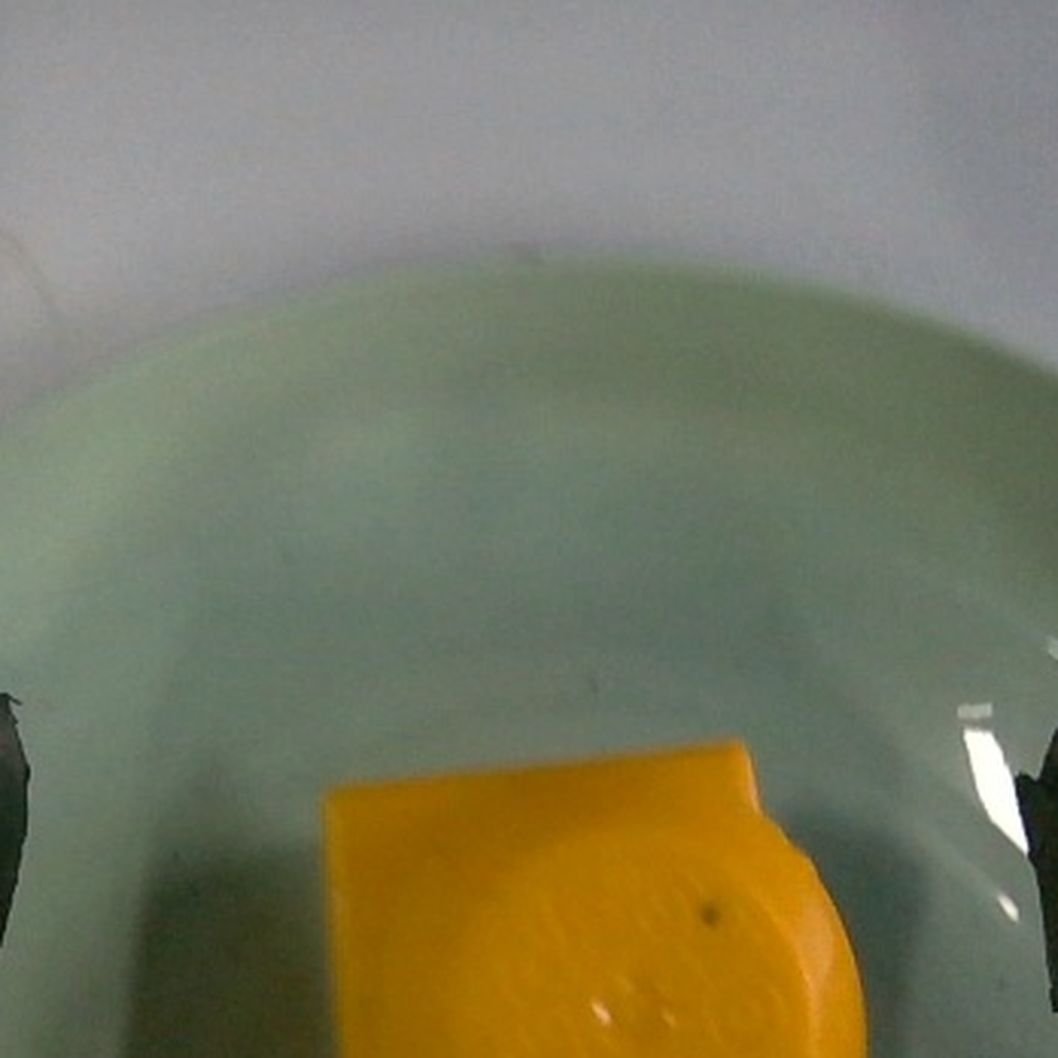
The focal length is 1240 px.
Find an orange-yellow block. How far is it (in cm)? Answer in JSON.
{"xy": [603, 992], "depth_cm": 8.0}
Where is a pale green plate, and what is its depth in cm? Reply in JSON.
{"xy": [509, 512], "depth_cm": 13.0}
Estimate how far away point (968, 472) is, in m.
0.129
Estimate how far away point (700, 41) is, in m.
0.167
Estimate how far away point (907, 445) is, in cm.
13.0
